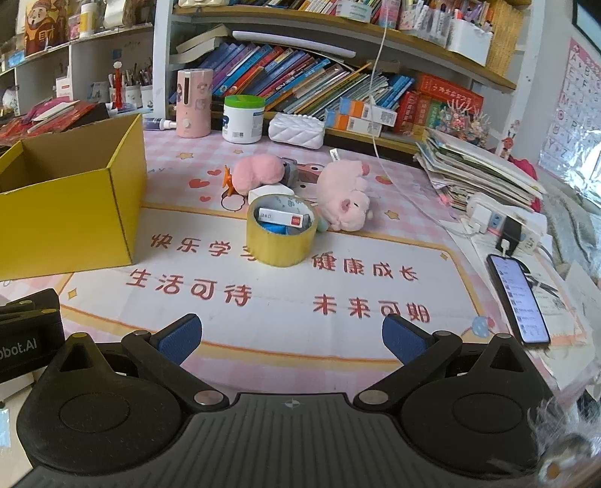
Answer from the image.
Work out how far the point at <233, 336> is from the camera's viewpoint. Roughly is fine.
237 mm

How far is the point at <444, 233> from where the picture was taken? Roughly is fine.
423 mm

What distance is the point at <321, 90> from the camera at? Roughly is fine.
640 mm

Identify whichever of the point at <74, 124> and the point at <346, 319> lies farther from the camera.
the point at <74, 124>

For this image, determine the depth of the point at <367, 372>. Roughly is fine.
226 mm

